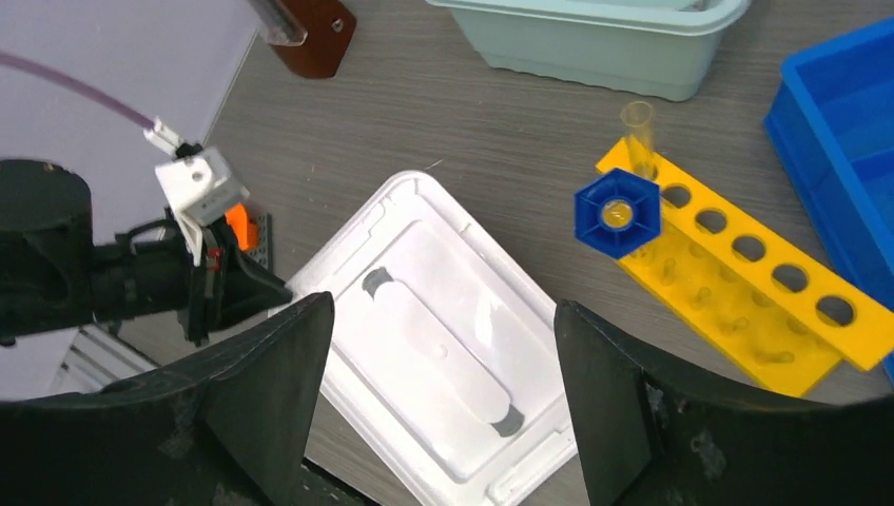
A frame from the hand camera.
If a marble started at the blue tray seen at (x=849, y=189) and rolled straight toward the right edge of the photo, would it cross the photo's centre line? No
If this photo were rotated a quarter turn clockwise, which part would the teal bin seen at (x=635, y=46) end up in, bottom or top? Bottom
